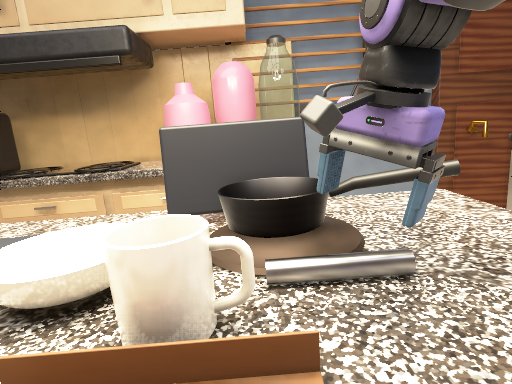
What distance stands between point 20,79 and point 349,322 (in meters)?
2.623

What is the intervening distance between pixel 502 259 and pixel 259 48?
80.38 inches

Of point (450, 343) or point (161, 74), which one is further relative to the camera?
point (161, 74)

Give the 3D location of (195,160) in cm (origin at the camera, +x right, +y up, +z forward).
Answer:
(-11.4, 5.9, 59.1)

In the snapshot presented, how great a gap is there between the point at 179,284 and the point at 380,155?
0.224 meters

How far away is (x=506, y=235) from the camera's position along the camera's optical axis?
43.4 cm

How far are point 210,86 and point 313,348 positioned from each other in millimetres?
2129

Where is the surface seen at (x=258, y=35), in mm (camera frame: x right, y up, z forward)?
(17, 1071, 2153)

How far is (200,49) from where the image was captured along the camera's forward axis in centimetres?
209.7

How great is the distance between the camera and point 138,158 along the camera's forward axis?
2.233 meters

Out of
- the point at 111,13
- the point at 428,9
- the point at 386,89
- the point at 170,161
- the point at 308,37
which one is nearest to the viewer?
the point at 428,9

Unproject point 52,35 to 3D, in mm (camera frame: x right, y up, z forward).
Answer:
(-1037, 797, 1603)

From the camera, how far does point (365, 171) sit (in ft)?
7.742

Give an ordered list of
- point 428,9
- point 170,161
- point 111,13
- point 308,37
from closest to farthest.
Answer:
1. point 428,9
2. point 170,161
3. point 111,13
4. point 308,37

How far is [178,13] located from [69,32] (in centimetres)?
56.9

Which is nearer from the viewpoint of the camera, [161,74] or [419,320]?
[419,320]

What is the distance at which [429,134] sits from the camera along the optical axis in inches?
11.38

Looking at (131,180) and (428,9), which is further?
(131,180)

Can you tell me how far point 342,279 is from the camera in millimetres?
346

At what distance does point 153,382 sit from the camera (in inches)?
8.58

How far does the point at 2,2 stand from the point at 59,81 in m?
0.497

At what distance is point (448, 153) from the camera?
2.256 meters

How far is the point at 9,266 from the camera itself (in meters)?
0.378
